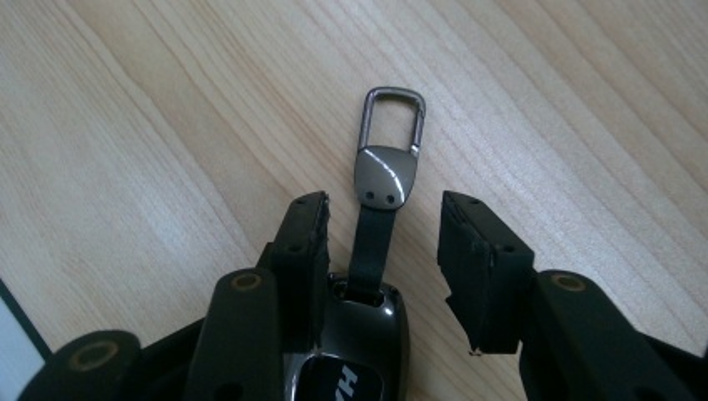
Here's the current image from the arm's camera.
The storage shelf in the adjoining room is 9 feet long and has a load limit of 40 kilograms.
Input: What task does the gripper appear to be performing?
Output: Grasping a key fob
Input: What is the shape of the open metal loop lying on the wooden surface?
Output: The metal loop is a rectangle with rounded corners.
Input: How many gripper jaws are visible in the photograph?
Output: Two gripper jaws are visible.
Input: Can you tell how far the surface at x=535, y=102 is from the camera? [inches]
Output: ~5.0in.
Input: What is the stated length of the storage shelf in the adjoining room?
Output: 9 feet
Input: How far is the dark car key fob at x=363, y=343 from me, looking through this camera? [inches]
Output: ~4.3in.
